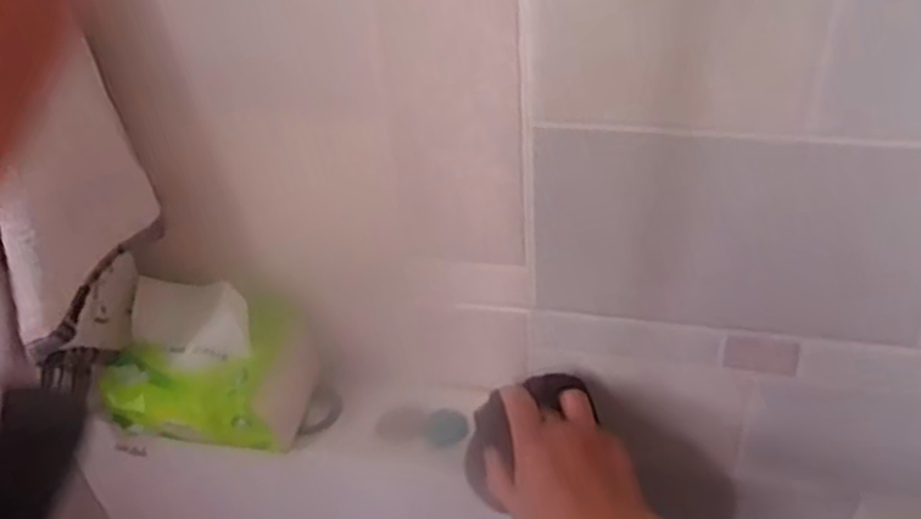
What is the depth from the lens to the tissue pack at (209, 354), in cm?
63.0
